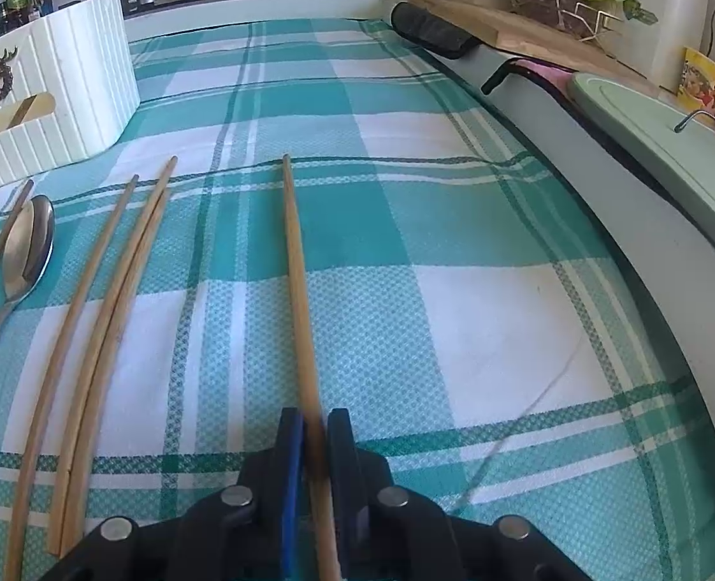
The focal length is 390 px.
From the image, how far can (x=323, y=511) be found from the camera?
0.101 meters

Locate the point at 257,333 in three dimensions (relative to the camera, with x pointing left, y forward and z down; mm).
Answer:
(38, 146, 16)

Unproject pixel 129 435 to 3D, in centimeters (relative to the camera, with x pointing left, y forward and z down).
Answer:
(7.8, 11.2, 5.0)

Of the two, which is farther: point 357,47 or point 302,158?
point 357,47

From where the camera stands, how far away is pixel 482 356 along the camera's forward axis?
0.146 m

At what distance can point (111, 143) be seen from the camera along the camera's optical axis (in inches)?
9.69

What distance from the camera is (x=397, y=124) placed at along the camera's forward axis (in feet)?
0.900

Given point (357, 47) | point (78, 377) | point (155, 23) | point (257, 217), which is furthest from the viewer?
point (155, 23)

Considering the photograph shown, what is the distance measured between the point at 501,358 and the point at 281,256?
0.104 metres

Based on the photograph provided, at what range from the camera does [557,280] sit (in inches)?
6.92

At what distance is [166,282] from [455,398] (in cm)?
13.0

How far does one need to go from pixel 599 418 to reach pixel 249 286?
15.6cm

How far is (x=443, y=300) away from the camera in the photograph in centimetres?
16.3

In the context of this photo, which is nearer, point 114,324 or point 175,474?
point 175,474

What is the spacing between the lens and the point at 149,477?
0.104m

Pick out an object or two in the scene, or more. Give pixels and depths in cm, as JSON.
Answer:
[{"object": "chopsticks", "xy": [111, 296], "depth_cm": 14.8}, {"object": "holder", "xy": [64, 85], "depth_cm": 18.7}, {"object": "rolled dark mat", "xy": [431, 37], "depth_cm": 36.1}]

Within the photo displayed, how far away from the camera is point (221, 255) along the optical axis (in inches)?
6.77

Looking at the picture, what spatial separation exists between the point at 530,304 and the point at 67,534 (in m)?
0.204
